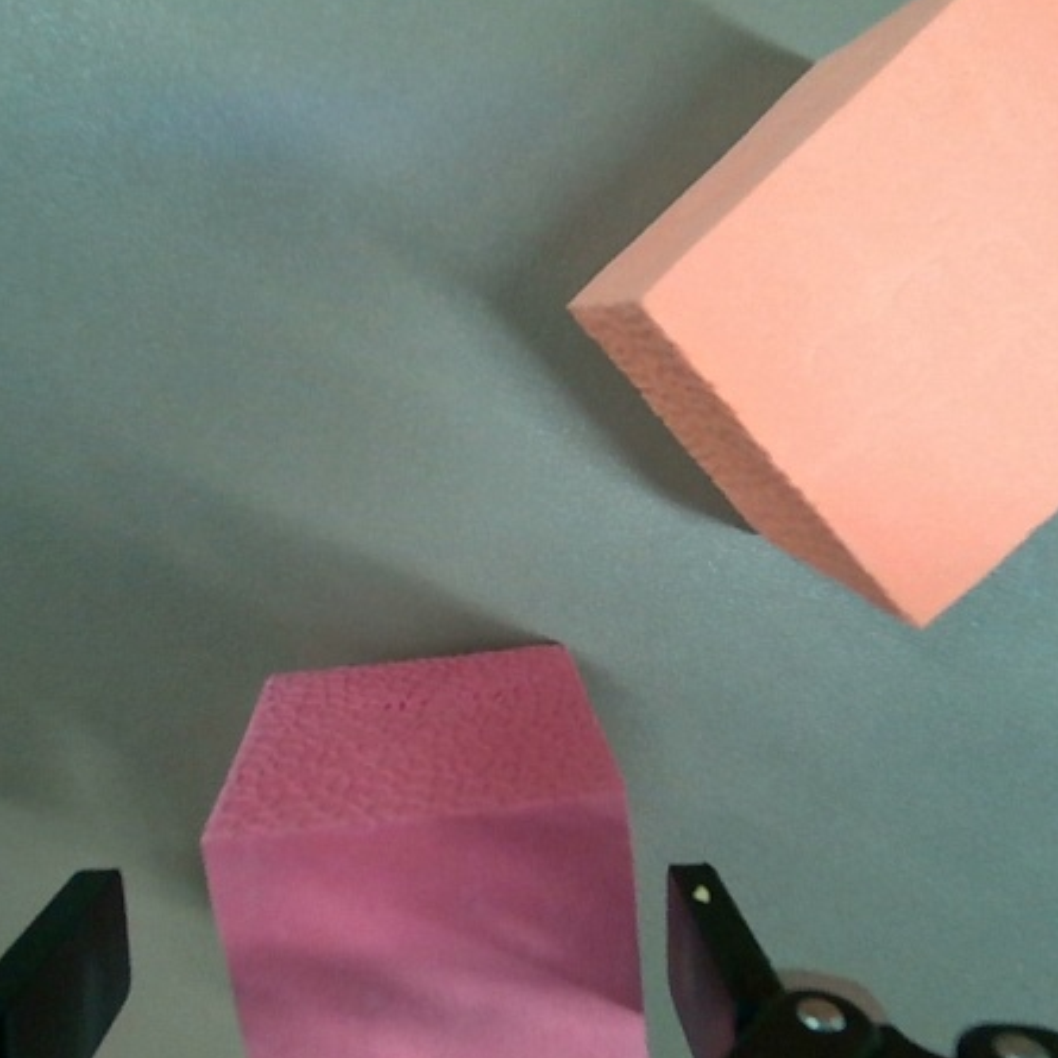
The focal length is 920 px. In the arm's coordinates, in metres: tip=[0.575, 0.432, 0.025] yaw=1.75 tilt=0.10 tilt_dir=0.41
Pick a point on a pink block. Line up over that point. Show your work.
Pink block: at (419, 866)
Going straight down, the gripper lands at: (399, 878)
Error right in the picture ≈ 0.005 m
Error up in the picture ≈ 0.021 m
Picture right, in the arm's axes = (cos(yaw), sin(yaw)) = (cos(1.75), sin(1.75)) = (-0.178, 0.984)
Picture up, in the arm's axes = (-sin(yaw), cos(yaw)) = (-0.984, -0.178)
Move = error right × picture right + error up × picture up = 0.005 × (-0.178, 0.984) + 0.021 × (-0.984, -0.178) = (-0.022, 0.001) m
New position = tip + move = (0.575, 0.432) + (-0.022, 0.001) = (0.553, 0.433) m
Distance to move = √((-0.022)² + 0.001²) = 0.022 m
Lined up to begin with (within 0.02 m)? 0.022 ≥ 0.02, so no
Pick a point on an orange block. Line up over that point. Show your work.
Orange block: at (926, 303)
Going straight down, the gripper lands at: (399, 878)
Error right in the picture ≈ 0.069 m
Error up in the picture ≈ 0.097 m
Picture right, in the arm's axes = (cos(yaw), sin(yaw)) = (cos(1.75), sin(1.75)) = (-0.178, 0.984)
Picture up, in the arm's axes = (-sin(yaw), cos(yaw)) = (-0.984, -0.178)
Move = error right × picture right + error up × picture up = 0.069 × (-0.178, 0.984) + 0.097 × (-0.984, -0.178) = (-0.108, 0.051) m
New position = tip + move = (0.575, 0.432) + (-0.108, 0.051) = (0.467, 0.483) m
Distance to move = √((-0.108)² + 0.051²) = 0.119 m
Lined up to begin with (within 0.02 m)? 0.119 ≥ 0.02, so no
